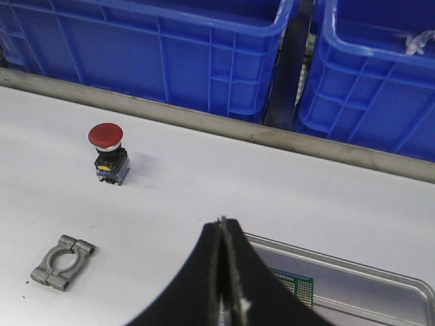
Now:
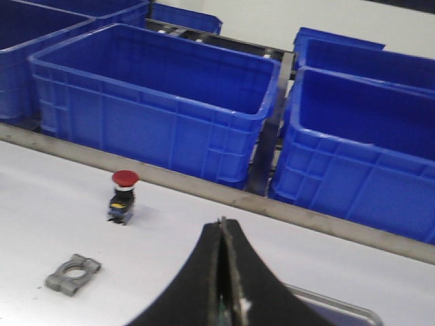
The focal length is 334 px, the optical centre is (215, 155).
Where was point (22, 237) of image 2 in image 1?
[1, 216]
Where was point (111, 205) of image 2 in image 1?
[97, 167]
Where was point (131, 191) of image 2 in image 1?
[117, 149]
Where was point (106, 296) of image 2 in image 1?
[101, 288]
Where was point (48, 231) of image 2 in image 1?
[31, 205]
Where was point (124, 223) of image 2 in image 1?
[119, 183]
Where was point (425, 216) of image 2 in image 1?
out of view
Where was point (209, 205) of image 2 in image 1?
[220, 143]
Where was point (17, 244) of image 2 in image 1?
out of view
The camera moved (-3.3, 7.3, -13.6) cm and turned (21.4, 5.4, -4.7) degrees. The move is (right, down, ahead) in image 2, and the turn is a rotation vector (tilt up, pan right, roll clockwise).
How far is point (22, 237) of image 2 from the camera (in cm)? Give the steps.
Match in image 1: (1, 216)
Lens distortion: small
Without the rotation = (1, 216) rotated by (-21.4, -5.4, 4.7) degrees = (-96, 348)
Disparity in x = -96 - 22 = -118 px
Pixels from centre = -96 - 215 = -311 px
Depth = (focal length × move right - pixels from centre × move ahead) / disparity = (334 × (-3.3) - (-311) × (-13.6)) / (-118) = (-1102.2 - 4229.6) / (-118) = -5331.8 / (-118) = 45.2 cm
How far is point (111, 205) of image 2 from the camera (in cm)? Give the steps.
Match in image 1: (97, 167)
Lens distortion: small
Without the rotation = (97, 167) rotated by (-21.4, -5.4, 4.7) degrees = (42, 290)
Disparity in y = 290 - 205 = 85 px
Pixels from centre = 290 - 155 = 135 px
Depth = (focal length × move down - pixels from centre × move ahead) / disparity = (334 × 7.3 - 135 × (-13.6)) / 85 = (2438.2 - (-1836)) / 85 = 4274.2 / 85 = 50.3 cm
